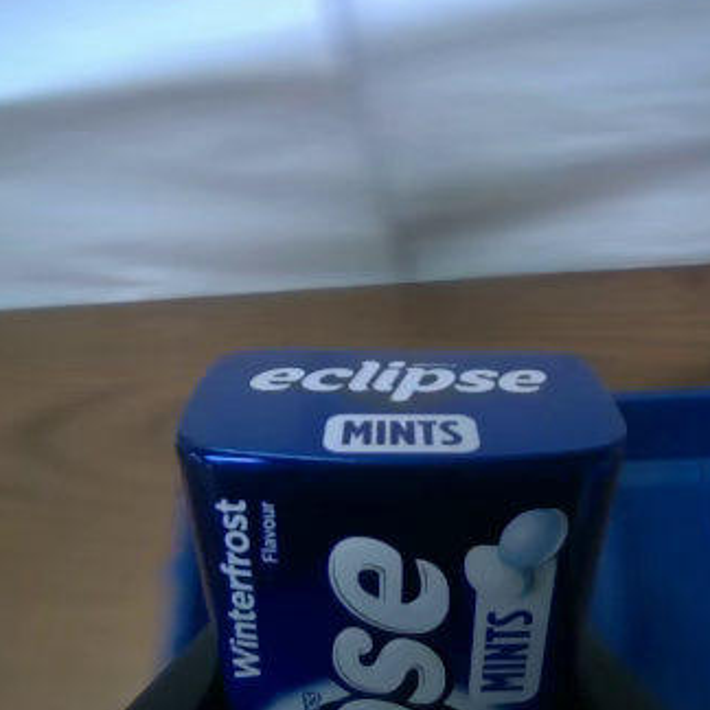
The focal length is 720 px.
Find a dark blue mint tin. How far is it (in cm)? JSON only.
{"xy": [399, 474], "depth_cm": 5.6}
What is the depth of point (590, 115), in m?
0.332
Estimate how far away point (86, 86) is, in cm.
32.5
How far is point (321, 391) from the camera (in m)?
0.066
